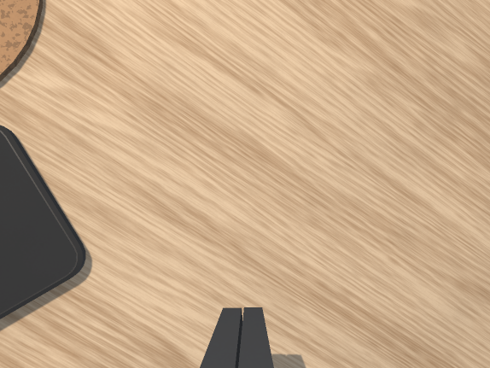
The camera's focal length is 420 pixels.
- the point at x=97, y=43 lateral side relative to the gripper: left
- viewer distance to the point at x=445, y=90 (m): 0.21
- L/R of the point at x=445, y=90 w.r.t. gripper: right
